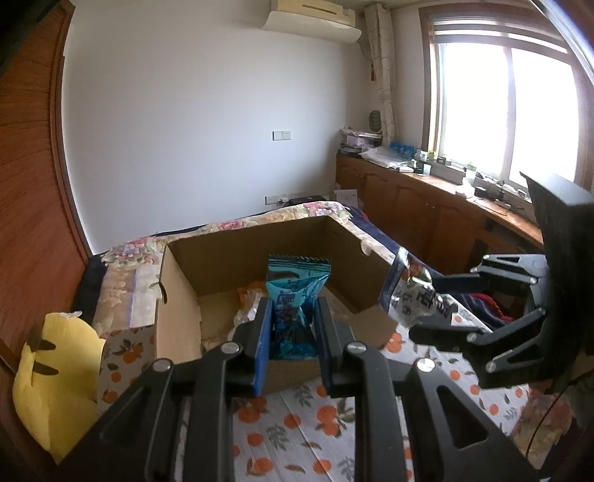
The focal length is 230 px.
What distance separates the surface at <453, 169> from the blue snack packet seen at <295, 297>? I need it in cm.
My estimate is 187.1 centimeters.
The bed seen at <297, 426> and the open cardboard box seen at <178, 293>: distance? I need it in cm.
Best guess: 24.8 centimeters.
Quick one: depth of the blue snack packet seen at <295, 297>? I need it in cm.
It's roughly 12.1 centimeters from the lens.
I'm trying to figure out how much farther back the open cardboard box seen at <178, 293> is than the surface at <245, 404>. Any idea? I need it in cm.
My estimate is 6.9 centimeters.
